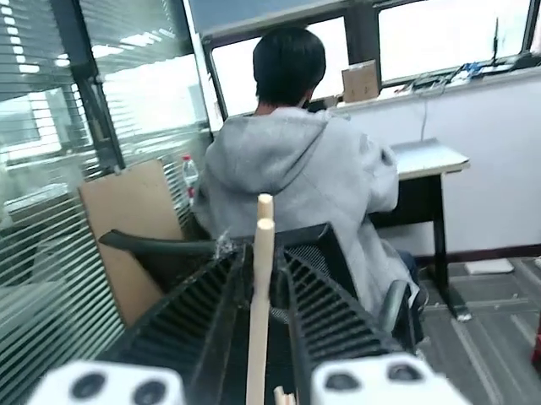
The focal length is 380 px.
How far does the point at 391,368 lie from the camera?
0.256 ft

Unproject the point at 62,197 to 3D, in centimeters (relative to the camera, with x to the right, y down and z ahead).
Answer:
(-54.1, -0.1, 102.9)

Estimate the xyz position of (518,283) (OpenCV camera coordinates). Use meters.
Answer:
(1.234, 0.423, 1.877)

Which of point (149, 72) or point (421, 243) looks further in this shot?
point (421, 243)

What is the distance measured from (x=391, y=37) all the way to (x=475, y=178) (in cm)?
88.0

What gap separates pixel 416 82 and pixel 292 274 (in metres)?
2.200

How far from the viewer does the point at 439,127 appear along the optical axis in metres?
2.020

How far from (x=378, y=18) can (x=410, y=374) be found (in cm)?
227.0

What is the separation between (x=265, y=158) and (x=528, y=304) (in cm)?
158.1

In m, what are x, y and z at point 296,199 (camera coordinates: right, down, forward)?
(0.067, 0.005, 0.841)

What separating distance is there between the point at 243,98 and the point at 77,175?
1.380m

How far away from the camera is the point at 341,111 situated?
211.8 cm

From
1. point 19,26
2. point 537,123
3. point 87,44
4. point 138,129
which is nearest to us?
point 19,26

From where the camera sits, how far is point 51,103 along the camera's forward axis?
42.17 inches

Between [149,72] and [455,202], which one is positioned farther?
[455,202]

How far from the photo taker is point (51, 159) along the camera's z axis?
40.37 inches

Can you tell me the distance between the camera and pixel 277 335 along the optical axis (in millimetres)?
671

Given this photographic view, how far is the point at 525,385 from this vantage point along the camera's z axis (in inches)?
51.93

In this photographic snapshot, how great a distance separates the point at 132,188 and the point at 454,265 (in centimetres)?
177.8

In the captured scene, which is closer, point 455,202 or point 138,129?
point 138,129

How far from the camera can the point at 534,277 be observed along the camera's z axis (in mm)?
1901

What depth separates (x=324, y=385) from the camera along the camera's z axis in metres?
0.073

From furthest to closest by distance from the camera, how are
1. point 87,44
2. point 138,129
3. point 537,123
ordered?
point 537,123, point 138,129, point 87,44
